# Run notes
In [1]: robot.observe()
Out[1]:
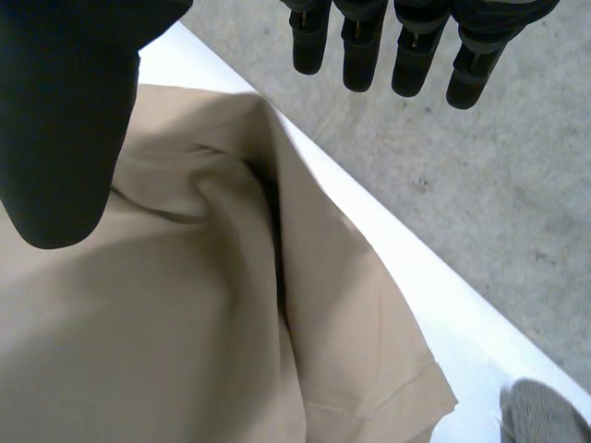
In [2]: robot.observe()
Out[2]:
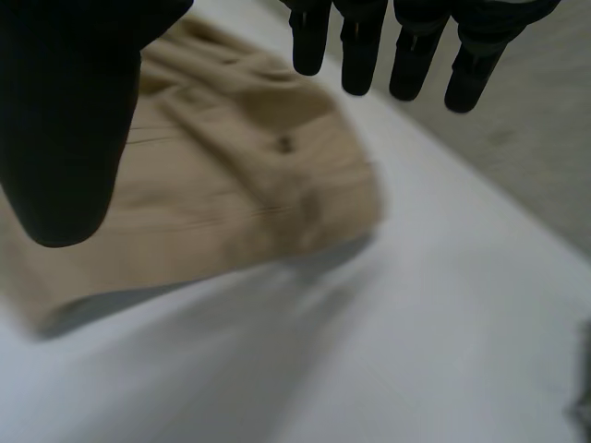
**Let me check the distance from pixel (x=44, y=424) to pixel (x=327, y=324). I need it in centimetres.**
18 cm

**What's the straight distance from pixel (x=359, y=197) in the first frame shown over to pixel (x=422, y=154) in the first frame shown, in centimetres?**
13 cm

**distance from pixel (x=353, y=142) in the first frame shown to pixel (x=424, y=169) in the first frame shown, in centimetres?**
13 cm

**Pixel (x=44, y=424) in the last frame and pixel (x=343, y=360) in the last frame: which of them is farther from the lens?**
pixel (x=343, y=360) in the last frame

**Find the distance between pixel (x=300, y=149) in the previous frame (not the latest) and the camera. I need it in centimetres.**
64 cm

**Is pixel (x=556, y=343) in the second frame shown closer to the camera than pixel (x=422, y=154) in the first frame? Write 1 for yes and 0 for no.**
1

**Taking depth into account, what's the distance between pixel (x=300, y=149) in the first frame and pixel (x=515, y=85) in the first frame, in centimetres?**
34 cm

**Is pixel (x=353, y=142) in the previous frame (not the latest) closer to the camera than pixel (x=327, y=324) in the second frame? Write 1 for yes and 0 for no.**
0

